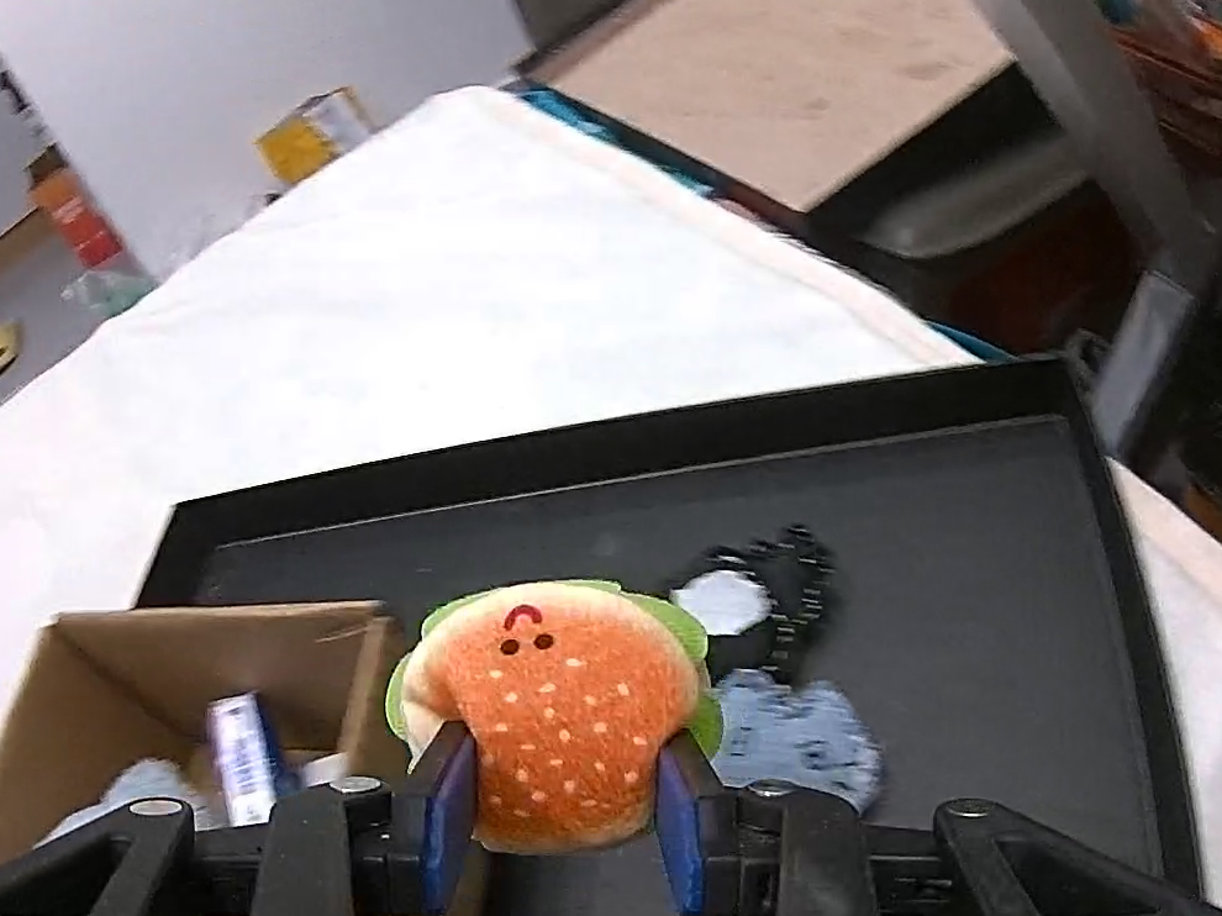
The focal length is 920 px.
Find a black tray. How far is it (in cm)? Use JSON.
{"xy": [991, 643], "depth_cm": 28.3}
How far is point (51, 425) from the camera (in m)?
0.616
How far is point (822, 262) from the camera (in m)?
0.417
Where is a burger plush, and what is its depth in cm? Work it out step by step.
Pixel: (567, 682)
Endpoints: (533, 583), (574, 848)
Span in pixels = √((574 - 533)² + (848 - 583)²) = 268 px
Actual span ≈ 4.0 cm
Depth = focal length · actual span / span in pixels = 920 · 4.0 / 268 = 13.7 cm
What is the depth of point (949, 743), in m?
0.269
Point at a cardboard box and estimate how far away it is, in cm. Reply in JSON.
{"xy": [114, 688], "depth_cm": 32.0}
